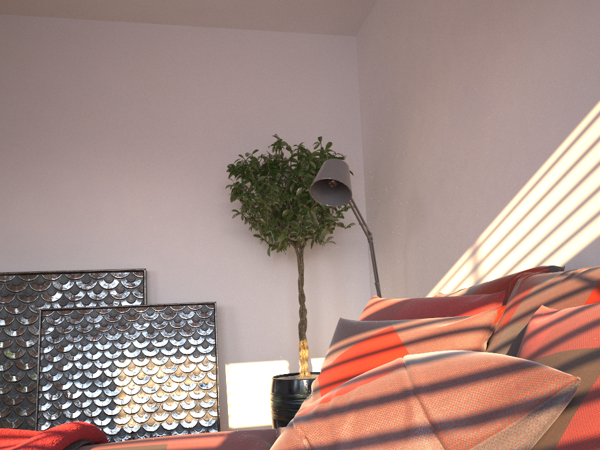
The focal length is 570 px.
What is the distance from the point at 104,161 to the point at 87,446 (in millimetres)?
2415

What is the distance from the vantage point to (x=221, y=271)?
380 cm

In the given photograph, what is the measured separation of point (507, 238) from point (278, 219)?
4.78ft

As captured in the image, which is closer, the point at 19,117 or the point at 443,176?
the point at 443,176

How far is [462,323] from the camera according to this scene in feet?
5.14

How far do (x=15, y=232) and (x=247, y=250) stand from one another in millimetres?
1434

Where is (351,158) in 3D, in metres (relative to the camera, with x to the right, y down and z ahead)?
(0.37, -0.47, 4.10)

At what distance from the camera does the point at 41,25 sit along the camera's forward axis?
384cm

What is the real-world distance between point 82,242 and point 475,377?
3225 mm

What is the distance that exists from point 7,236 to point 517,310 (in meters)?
3.15

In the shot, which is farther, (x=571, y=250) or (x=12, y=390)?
(x=12, y=390)

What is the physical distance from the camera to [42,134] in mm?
3725

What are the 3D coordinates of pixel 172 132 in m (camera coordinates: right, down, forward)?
(-0.85, -0.62, 3.89)

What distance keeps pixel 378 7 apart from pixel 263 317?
2.15 metres

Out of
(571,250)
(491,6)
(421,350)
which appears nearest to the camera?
(421,350)

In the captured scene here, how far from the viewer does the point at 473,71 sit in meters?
2.54

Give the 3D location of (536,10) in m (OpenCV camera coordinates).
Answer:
(0.85, -0.77, 2.08)

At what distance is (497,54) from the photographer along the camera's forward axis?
235 centimetres

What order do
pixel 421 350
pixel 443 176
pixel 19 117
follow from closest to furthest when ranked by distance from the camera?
pixel 421 350
pixel 443 176
pixel 19 117

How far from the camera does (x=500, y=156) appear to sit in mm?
2320

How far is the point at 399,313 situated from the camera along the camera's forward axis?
6.42 feet

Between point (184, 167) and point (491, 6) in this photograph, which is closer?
point (491, 6)

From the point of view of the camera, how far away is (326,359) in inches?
71.2
